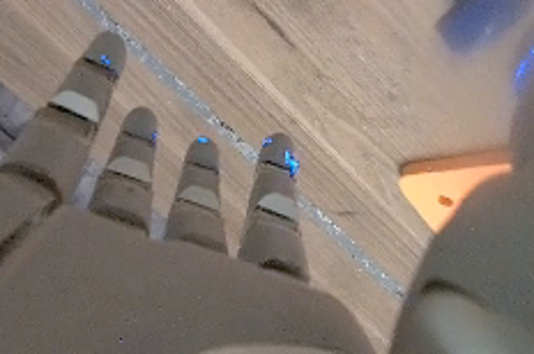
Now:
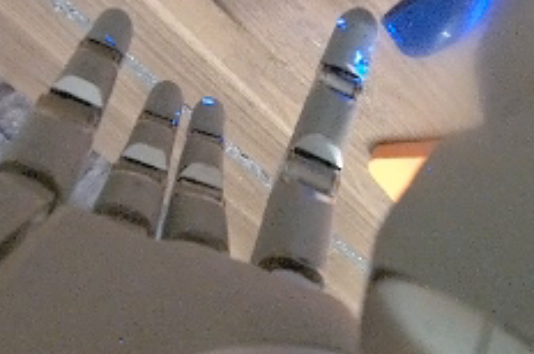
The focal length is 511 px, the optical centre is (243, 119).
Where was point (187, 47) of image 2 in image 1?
[238, 69]
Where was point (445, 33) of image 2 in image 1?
[490, 28]
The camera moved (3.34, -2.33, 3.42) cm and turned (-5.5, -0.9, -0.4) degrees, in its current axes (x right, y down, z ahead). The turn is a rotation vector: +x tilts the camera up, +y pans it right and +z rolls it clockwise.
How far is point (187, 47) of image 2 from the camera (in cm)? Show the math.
Match in image 1: (238, 69)
Lens distortion: small
Corrected for the turn = (238, 69) rotated by (5.5, 0.9, 0.4) degrees = (247, 19)
Shift in x = 247 - 187 = 60 px
Pixels from centre = 247 - 243 = 4 px
Depth = (focal length * move right - pixels from centre * move ahead) / shift = (511 * 3.34 - 4 * 3.42) / 60 = (1706.74 - 13.68) / 60 = 1693.06 / 60 = 28.2 cm
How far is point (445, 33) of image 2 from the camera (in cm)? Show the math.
Match in image 1: (490, 28)
Lens distortion: small, but non-square pixels can throw off triangulation
Depth by eye: about 13.4 cm
